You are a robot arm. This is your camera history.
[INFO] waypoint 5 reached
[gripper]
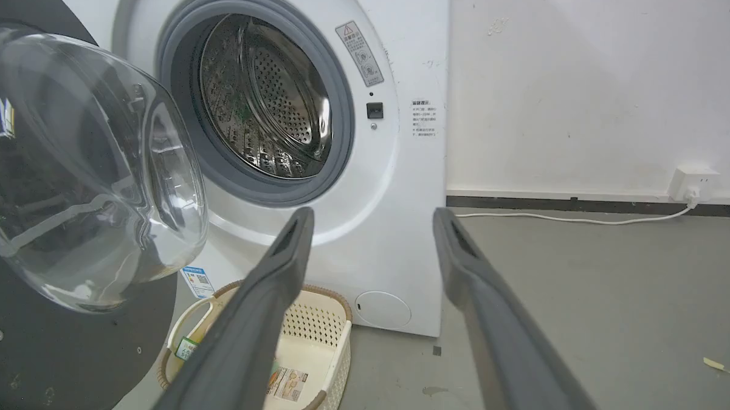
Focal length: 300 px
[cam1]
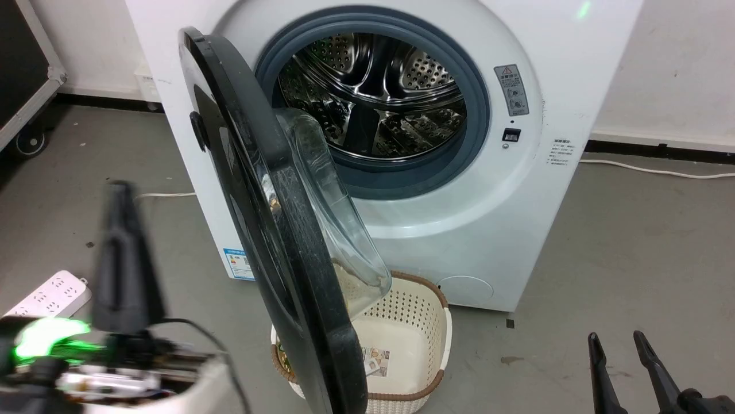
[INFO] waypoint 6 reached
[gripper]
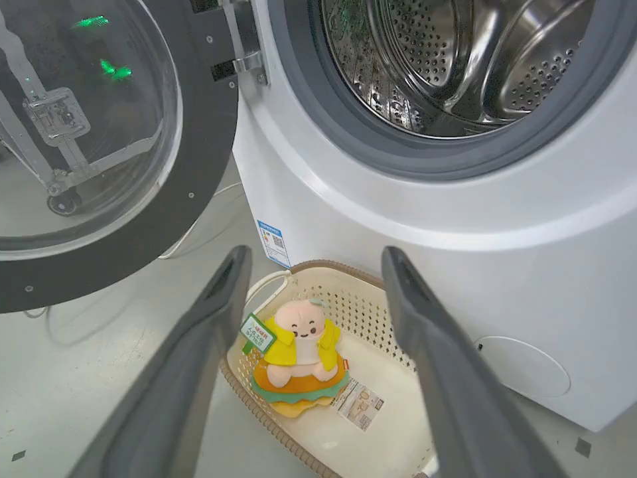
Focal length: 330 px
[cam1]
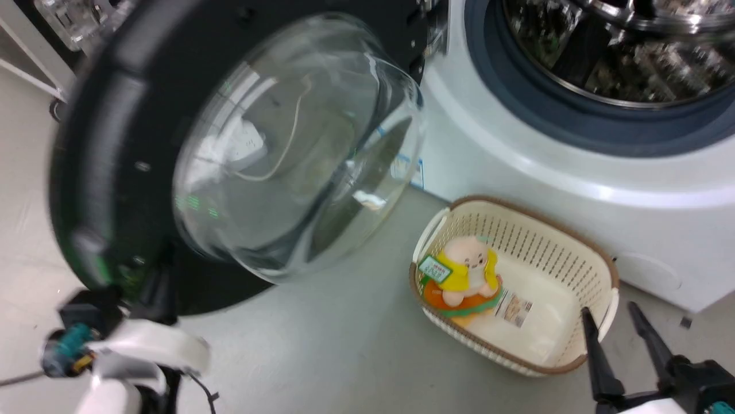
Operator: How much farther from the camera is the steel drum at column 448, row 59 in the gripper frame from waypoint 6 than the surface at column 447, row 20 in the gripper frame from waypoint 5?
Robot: 0.308 metres
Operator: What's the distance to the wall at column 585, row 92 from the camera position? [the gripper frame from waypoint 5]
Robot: 0.763 metres
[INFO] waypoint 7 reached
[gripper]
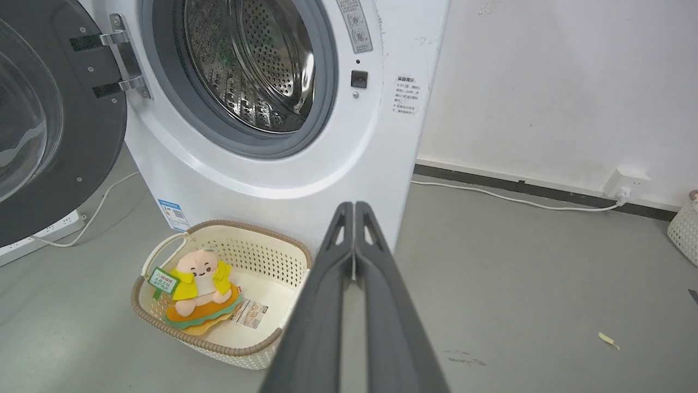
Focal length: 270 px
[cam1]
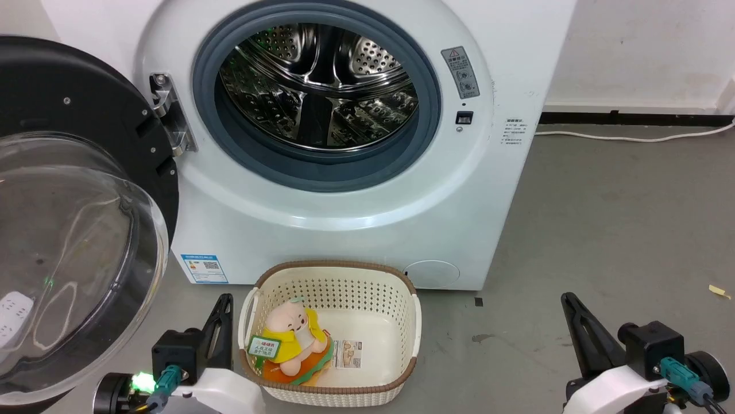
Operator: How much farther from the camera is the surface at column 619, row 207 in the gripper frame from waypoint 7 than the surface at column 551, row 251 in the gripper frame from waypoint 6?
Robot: 0.567 metres
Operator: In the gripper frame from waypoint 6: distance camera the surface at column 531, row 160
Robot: 0.291 metres
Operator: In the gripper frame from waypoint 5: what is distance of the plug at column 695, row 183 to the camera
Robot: 0.776 metres
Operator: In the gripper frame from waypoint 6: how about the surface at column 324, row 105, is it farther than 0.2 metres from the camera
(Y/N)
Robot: Y
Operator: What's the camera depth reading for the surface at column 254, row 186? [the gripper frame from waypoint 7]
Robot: 0.552 metres
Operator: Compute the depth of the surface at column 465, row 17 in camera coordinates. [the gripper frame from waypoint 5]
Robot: 0.742 metres
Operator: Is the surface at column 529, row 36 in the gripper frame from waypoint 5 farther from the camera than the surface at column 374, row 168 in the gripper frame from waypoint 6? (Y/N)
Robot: Y
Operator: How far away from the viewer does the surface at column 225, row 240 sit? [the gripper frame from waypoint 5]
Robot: 0.603 metres
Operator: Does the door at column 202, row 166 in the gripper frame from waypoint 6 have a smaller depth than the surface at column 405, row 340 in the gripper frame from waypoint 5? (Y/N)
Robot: Y
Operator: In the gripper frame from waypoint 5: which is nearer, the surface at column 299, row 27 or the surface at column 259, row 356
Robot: the surface at column 259, row 356
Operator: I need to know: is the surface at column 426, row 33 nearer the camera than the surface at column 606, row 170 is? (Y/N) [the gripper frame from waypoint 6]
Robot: N
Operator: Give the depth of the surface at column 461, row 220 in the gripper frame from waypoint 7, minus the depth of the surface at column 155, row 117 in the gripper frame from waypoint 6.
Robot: 0.448 metres
